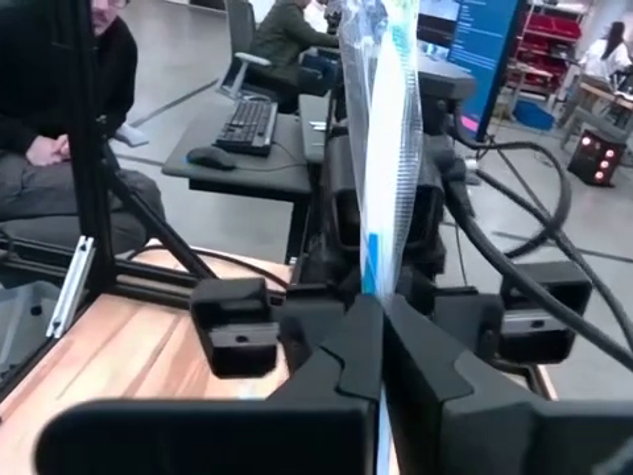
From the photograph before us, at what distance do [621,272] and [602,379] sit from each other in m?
1.303

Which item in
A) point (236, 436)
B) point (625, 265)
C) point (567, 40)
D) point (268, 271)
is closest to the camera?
point (236, 436)

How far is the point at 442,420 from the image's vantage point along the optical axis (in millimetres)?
59

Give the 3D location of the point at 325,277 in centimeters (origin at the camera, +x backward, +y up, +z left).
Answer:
(-20.0, -1.9, -0.4)

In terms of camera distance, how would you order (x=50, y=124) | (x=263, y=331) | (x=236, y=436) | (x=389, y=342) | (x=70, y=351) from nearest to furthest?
1. (x=236, y=436)
2. (x=389, y=342)
3. (x=263, y=331)
4. (x=70, y=351)
5. (x=50, y=124)

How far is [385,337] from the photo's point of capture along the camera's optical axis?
87 millimetres

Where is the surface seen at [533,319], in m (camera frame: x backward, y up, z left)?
(-0.195, -0.039, -0.102)

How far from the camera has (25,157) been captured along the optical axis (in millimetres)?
1295

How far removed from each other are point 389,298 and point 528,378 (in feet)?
2.343

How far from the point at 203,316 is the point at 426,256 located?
0.346ft

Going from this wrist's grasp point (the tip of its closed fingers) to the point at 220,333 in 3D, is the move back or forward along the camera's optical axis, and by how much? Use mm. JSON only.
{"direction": "forward", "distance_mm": 94}

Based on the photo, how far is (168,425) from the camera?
36mm

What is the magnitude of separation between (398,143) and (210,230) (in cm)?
248.2

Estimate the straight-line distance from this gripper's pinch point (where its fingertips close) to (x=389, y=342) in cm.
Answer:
2.2

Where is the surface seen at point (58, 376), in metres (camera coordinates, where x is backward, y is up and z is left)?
(-0.577, -0.184, 0.339)

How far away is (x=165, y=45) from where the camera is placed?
519.7 centimetres

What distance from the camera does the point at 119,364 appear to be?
1.994 ft

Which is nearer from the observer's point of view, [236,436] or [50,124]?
[236,436]

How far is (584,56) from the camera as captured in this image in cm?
491.5

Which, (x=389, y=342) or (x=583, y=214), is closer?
(x=389, y=342)

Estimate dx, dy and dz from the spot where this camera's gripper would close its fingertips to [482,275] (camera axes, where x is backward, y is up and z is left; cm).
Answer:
(-257.7, -22.2, -104.6)

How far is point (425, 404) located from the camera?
0.066 m

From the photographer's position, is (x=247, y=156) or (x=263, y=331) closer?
(x=263, y=331)

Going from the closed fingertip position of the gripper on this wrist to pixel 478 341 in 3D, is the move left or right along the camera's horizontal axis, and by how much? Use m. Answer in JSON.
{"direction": "right", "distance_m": 0.052}

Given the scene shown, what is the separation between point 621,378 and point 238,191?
2.070 m

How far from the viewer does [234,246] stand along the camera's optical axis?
241.5 centimetres

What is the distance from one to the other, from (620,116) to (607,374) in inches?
147.71
